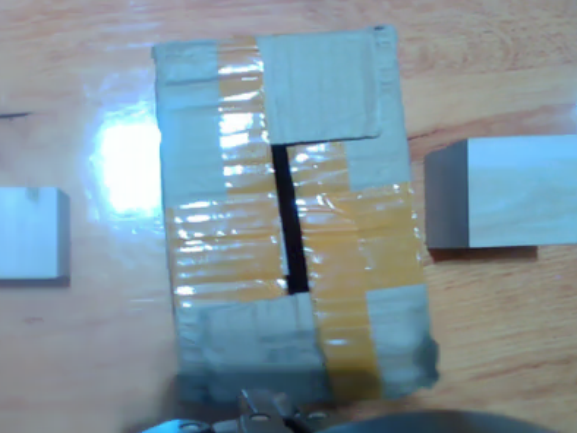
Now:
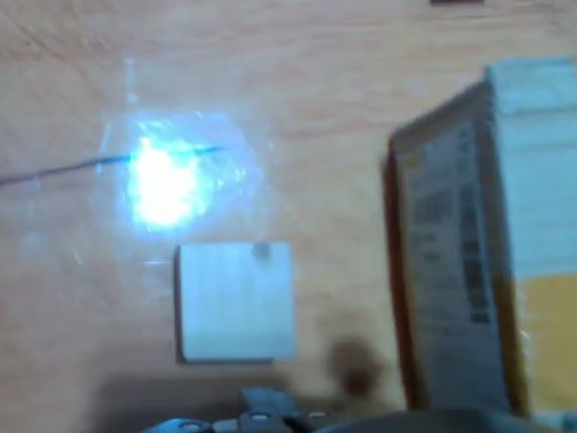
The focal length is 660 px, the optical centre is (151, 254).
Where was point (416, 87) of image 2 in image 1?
hidden
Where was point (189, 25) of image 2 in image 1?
[6, 11]
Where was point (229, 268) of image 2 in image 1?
[6, 206]
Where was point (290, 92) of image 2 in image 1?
[88, 68]
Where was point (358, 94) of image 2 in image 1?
[143, 70]
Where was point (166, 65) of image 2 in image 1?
out of view
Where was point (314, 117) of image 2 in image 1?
[107, 89]
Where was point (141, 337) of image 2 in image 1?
out of view
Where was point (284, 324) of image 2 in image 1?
[50, 251]
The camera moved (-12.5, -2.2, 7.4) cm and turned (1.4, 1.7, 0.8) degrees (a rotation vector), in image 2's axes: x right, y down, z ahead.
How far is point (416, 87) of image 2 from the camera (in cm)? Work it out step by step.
Match in image 1: hidden, so can't triangulate
Depth by eye ≈ 34.1 cm
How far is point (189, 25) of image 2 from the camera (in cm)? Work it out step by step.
Match in image 1: (6, 11)
Lens distortion: small
With the camera's turn undone = (6, 11) rotated by (-1.4, -1.7, -0.8) degrees = (-17, 30)
Shift in x = -17 - 189 = -206 px
Pixels from centre = -17 - 151 = -168 px
Depth = (focal length * move right - pixels from centre * move ahead) / shift = (660 * (-12.5) - (-168) * 7.4) / (-206) = (-8250 - (-1243.2)) / (-206) = -7006.8 / (-206) = 34.0 cm
